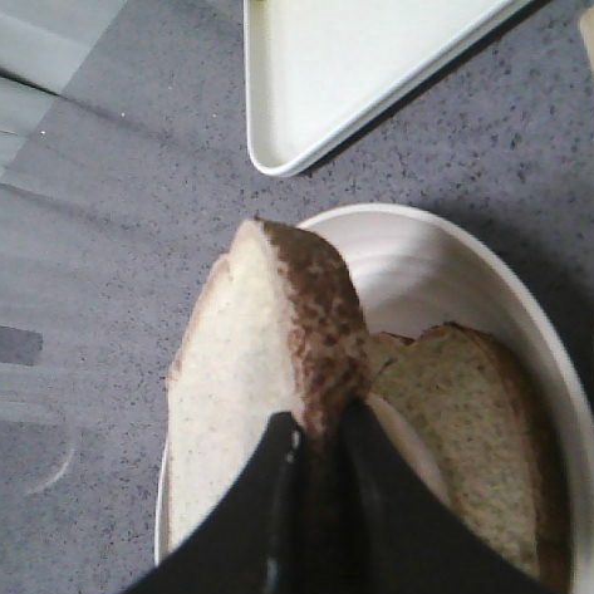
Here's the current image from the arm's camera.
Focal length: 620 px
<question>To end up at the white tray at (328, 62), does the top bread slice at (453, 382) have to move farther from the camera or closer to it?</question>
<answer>farther</answer>
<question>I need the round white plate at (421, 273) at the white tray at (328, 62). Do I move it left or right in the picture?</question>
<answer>left</answer>
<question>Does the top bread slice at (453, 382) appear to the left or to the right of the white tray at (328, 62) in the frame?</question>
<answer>right</answer>
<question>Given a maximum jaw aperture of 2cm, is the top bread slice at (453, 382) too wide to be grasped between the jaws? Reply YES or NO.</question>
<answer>YES</answer>
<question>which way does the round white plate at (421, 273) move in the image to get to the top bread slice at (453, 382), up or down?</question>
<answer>down</answer>
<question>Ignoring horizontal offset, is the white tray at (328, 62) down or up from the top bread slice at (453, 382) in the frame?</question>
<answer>up</answer>
